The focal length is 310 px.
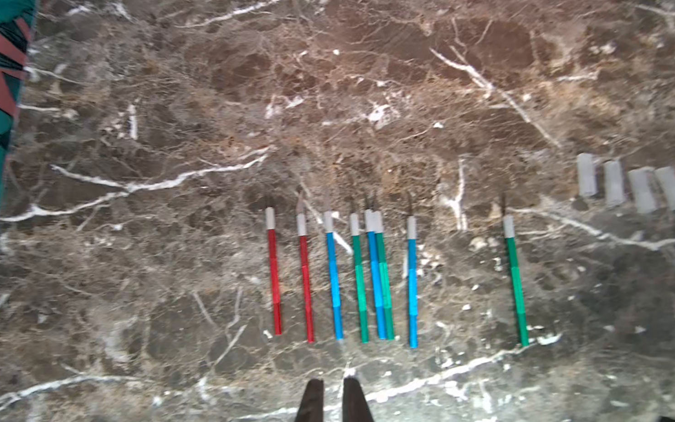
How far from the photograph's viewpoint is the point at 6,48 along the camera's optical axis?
377mm

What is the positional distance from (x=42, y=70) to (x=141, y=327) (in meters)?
0.299

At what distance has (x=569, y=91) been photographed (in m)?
0.341

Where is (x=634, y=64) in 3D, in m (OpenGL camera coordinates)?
(0.325, 0.150, -0.347)

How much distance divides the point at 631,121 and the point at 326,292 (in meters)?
0.363

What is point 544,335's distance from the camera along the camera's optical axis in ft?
0.946

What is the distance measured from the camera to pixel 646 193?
1.012 feet

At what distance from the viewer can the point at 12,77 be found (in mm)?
383

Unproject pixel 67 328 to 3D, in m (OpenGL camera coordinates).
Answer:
(-0.262, -0.107, -0.288)

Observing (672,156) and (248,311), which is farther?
(672,156)

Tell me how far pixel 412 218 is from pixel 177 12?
1.147 ft

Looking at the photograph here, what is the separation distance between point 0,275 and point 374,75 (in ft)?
1.416

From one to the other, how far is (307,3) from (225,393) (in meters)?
0.400

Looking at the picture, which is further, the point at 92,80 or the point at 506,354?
the point at 92,80

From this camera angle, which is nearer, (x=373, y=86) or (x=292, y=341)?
(x=292, y=341)

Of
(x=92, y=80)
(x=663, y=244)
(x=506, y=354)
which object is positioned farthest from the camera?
(x=92, y=80)

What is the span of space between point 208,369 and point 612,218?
1.374 feet

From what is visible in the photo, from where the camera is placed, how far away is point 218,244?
0.306 m

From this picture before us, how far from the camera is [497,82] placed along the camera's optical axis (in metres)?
0.343

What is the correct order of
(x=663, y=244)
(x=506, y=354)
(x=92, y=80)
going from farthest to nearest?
(x=92, y=80) > (x=663, y=244) > (x=506, y=354)

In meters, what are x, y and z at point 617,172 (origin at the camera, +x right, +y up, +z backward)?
(0.279, 0.036, -0.313)

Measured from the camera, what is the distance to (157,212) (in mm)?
313

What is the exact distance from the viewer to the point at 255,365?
0.282 m
